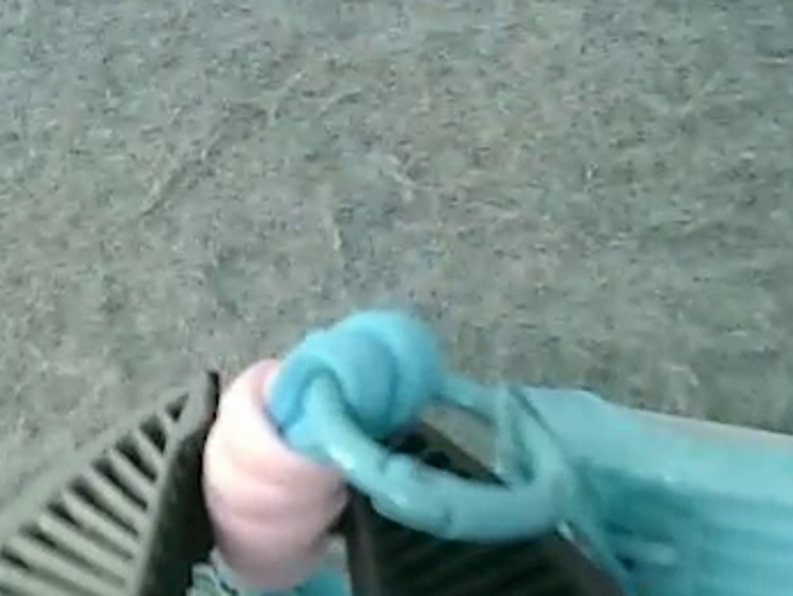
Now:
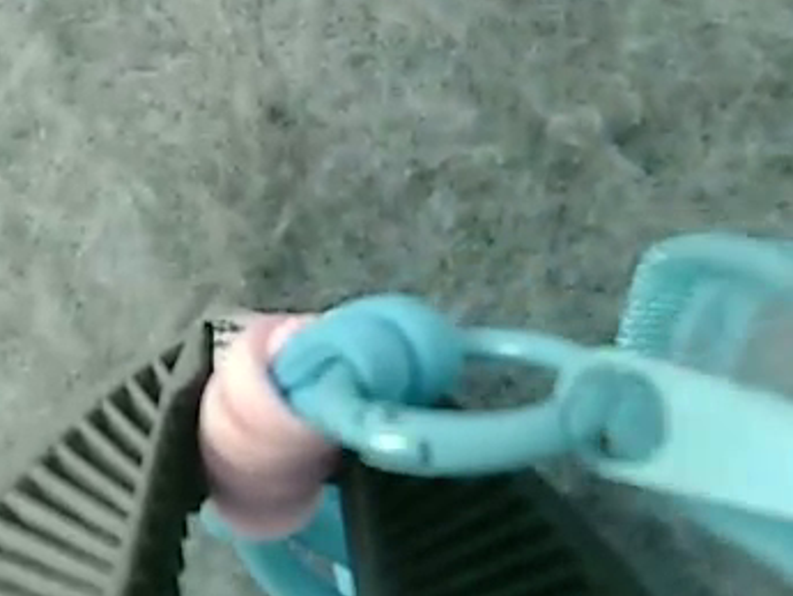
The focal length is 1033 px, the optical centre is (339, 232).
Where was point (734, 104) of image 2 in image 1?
[574, 383]
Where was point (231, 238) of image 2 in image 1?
hidden
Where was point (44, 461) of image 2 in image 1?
on the gripper
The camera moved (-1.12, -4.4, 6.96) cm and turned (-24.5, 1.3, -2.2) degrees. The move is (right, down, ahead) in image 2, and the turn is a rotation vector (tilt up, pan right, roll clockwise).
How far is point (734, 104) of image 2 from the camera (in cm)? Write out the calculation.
Match in image 1: (574, 383)
Lens distortion: small
Without the rotation = (574, 383) rotated by (24.5, -1.3, 2.2) degrees = (558, -58)
Parallax in x = 558 - 734 = -176 px
Pixels from centre = 558 - 339 = 219 px
Depth = (focal length × move right - pixels from centre × move ahead) / parallax = (1033 × (-1.12) - 219 × 6.96) / (-176) = (-1156.96 - 1524.24) / (-176) = -2681.2 / (-176) = 15.2 cm
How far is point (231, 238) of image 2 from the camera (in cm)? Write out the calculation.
Match in image 1: hidden, so can't triangulate
Depth ≈ 15.5 cm
